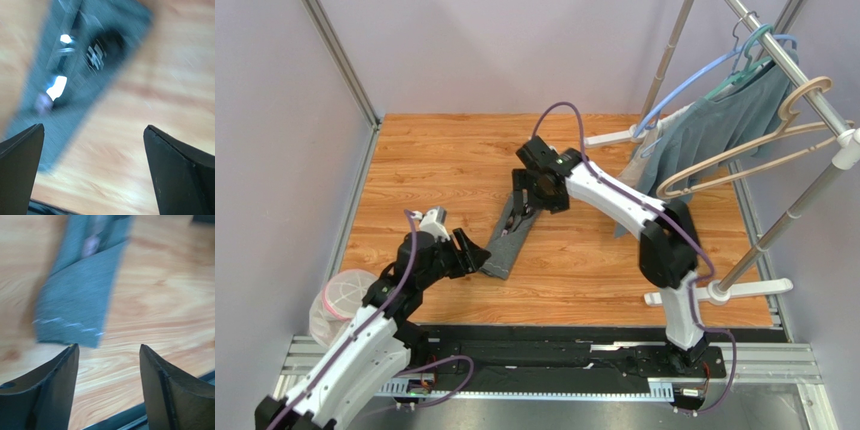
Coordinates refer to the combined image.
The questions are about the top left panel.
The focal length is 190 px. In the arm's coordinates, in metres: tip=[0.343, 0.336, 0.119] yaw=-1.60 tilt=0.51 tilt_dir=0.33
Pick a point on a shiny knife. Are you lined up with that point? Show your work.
Shiny knife: pixel (58, 86)
Going straight down, the gripper lands at: (108, 89)
Error right in the image ≈ -0.055 m
Error up in the image ≈ 0.009 m
Image right, in the arm's axes = (cos(yaw), sin(yaw)) = (cos(-1.60), sin(-1.60)) = (-0.029, -1.000)
Image up, in the arm's axes = (-sin(yaw), cos(yaw)) = (1.000, -0.029)
Move = error right * image right + error up * image up = -0.055 * (-0.029, -1.000) + 0.009 * (1.000, -0.029) = (0.011, 0.055) m
Goal = tip + move = (0.343, 0.336) + (0.011, 0.055) = (0.354, 0.391) m
Distance to move = sqrt(0.011^2 + 0.055^2) = 0.056 m
Lined up (within 0.02 m)? 0.056 >= 0.02, so no
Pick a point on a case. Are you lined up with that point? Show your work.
Case: pixel (73, 105)
Going straight down, the gripper lands at: (108, 89)
Error right in the image ≈ -0.040 m
Error up in the image ≈ -0.015 m
Image right, in the arm's axes = (cos(yaw), sin(yaw)) = (cos(-1.60), sin(-1.60)) = (-0.029, -1.000)
Image up, in the arm's axes = (-sin(yaw), cos(yaw)) = (1.000, -0.029)
Move = error right * image right + error up * image up = -0.040 * (-0.029, -1.000) + (-0.015) * (1.000, -0.029) = (-0.014, 0.040) m
Goal = tip + move = (0.343, 0.336) + (-0.014, 0.040) = (0.329, 0.376) m
Distance to move = sqrt((-0.014)^2 + 0.040^2) = 0.042 m
Lined up (within 0.02 m)? 0.042 >= 0.02, so no
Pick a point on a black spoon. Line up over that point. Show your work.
Black spoon: pixel (104, 46)
Going straight down, the gripper lands at: (108, 89)
Error right in the image ≈ -0.003 m
Error up in the image ≈ 0.053 m
Image right, in the arm's axes = (cos(yaw), sin(yaw)) = (cos(-1.60), sin(-1.60)) = (-0.029, -1.000)
Image up, in the arm's axes = (-sin(yaw), cos(yaw)) = (1.000, -0.029)
Move = error right * image right + error up * image up = -0.003 * (-0.029, -1.000) + 0.053 * (1.000, -0.029) = (0.053, 0.001) m
Goal = tip + move = (0.343, 0.336) + (0.053, 0.001) = (0.396, 0.337) m
Distance to move = sqrt(0.053^2 + 0.001^2) = 0.053 m
Lined up already (within 0.02 m)? 0.053 >= 0.02, so no
